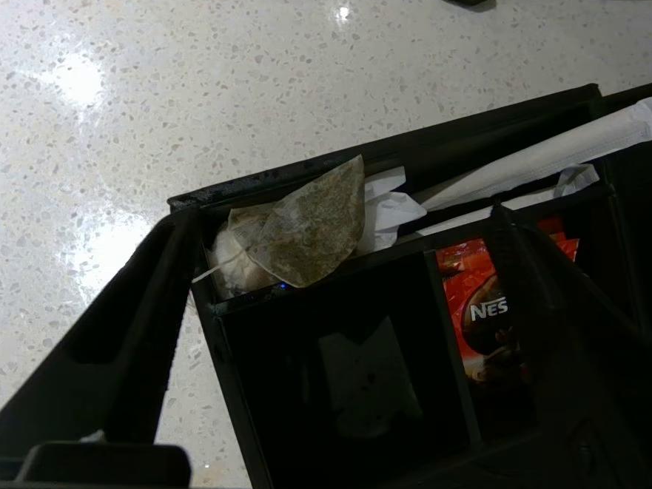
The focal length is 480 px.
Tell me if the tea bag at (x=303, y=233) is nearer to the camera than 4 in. no
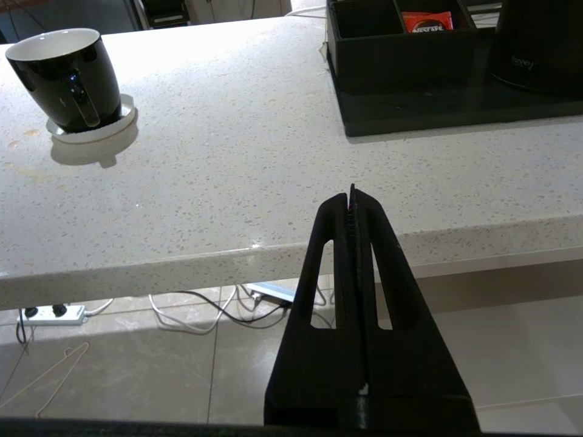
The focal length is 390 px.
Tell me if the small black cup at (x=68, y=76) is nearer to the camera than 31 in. yes
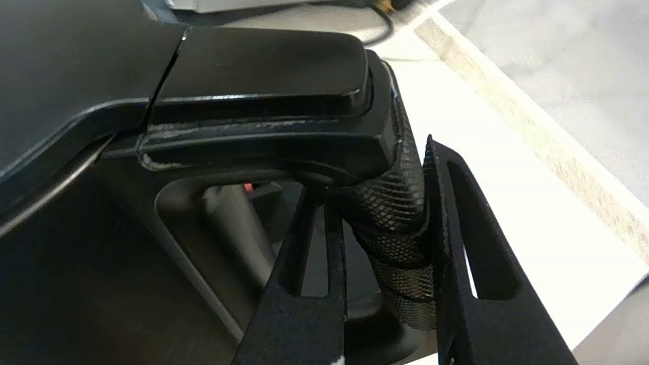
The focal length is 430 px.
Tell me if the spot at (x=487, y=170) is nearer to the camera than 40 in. yes
